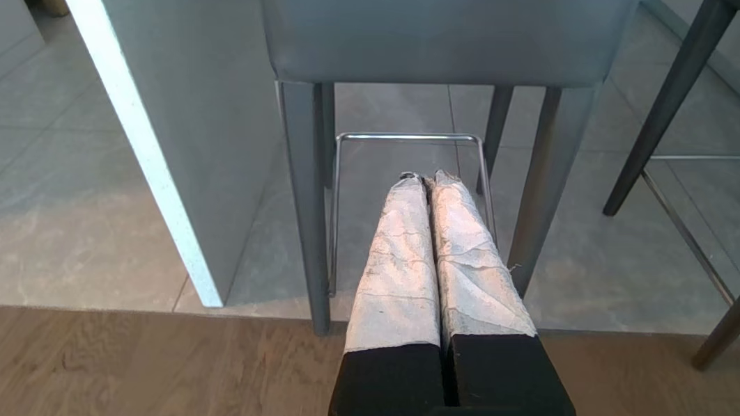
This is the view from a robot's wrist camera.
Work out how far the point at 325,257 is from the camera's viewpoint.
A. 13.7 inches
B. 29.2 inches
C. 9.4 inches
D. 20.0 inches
B
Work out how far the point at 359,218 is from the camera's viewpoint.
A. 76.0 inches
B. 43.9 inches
B
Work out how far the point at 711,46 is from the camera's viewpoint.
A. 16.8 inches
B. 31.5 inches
B
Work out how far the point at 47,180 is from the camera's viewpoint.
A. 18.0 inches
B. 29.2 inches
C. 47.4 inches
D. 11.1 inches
C
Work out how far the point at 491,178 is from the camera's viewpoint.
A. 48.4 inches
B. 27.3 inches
A
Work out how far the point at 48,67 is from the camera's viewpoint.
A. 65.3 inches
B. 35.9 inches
A
